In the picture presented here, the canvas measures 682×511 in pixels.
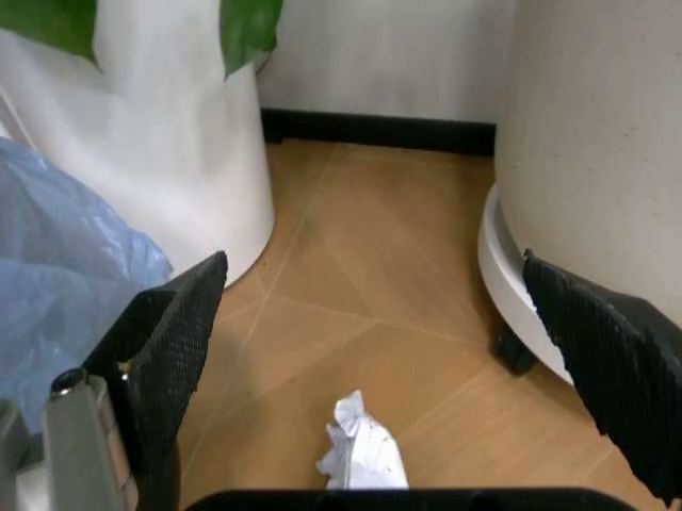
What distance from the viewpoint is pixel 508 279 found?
447 mm

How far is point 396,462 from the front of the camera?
367 millimetres

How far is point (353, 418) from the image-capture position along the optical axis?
1.256 feet

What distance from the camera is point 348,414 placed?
38.4 centimetres
